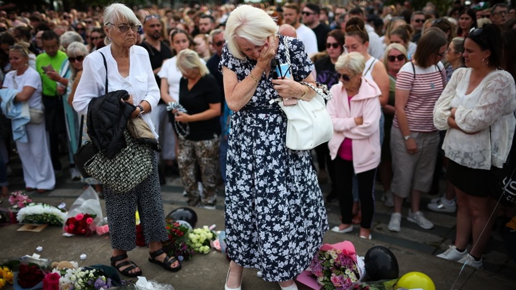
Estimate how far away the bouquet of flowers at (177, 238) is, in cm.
366.5
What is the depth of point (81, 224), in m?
4.113
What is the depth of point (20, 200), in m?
4.820
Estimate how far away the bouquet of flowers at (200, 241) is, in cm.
377.7
